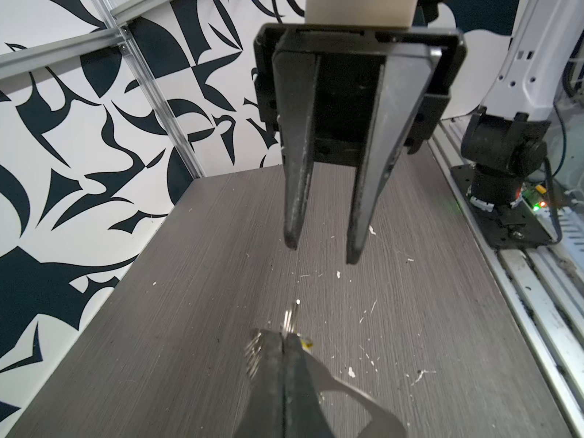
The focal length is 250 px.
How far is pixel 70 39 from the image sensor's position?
49.0 centimetres

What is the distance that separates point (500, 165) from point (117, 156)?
79.2 cm

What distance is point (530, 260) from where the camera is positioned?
0.358 metres

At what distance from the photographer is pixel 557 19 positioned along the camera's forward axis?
0.889ft

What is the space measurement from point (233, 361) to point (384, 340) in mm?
214

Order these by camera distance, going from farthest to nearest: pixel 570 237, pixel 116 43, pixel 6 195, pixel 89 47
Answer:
pixel 116 43 → pixel 89 47 → pixel 6 195 → pixel 570 237

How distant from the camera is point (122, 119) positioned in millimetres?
625

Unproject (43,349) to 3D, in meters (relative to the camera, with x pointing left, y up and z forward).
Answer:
(0.463, -0.226, 0.442)

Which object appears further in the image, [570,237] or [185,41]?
[185,41]

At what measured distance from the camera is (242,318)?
0.405 m

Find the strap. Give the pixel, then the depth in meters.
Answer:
(339, 387), 0.303 meters

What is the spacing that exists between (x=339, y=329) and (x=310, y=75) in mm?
326

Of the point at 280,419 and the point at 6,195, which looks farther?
the point at 6,195

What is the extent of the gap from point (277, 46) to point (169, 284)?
0.506 meters

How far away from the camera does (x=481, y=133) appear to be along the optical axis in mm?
351

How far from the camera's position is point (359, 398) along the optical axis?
11.57 inches

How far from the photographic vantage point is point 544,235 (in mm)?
361

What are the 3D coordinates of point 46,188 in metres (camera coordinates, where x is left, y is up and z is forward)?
(0.492, 0.056, 0.462)
